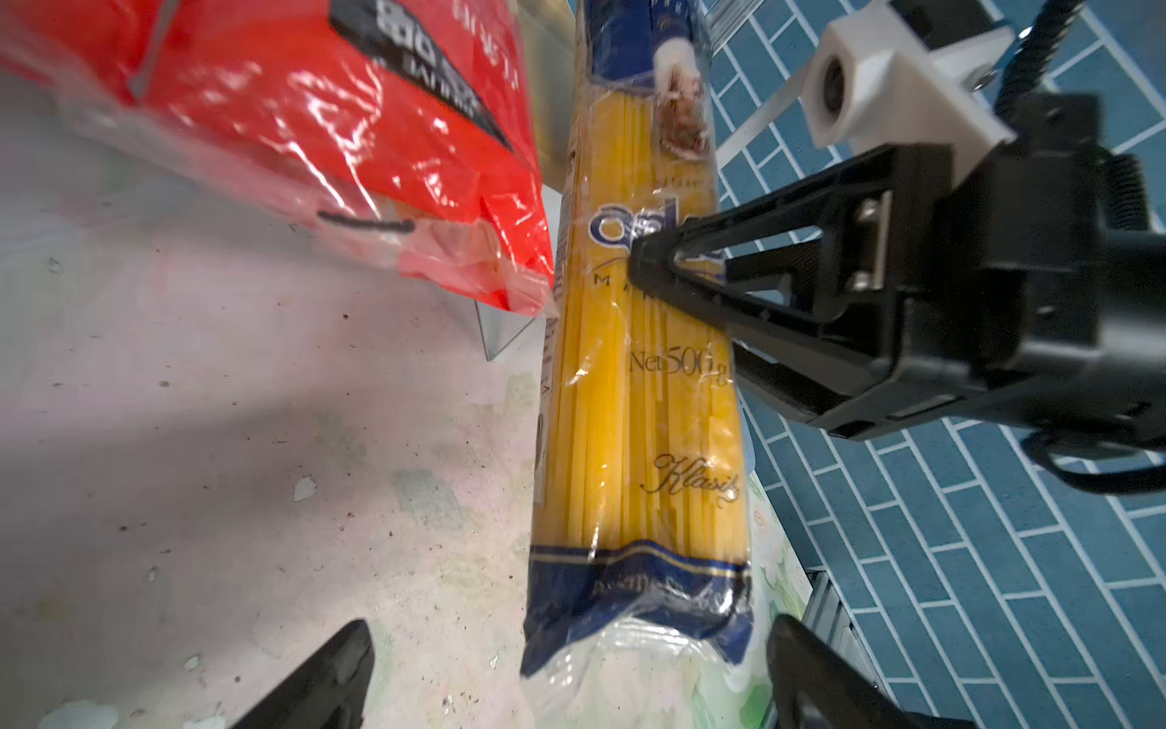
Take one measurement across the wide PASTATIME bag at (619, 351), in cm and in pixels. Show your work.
Real size: about 6.0 cm
Edge pixels: (546, 347), (730, 359)
Apparent size = sqrt((730 - 546)^2 + (359 - 347)^2) = 184 px
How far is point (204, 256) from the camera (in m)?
0.22
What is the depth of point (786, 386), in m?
0.14
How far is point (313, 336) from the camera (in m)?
0.24
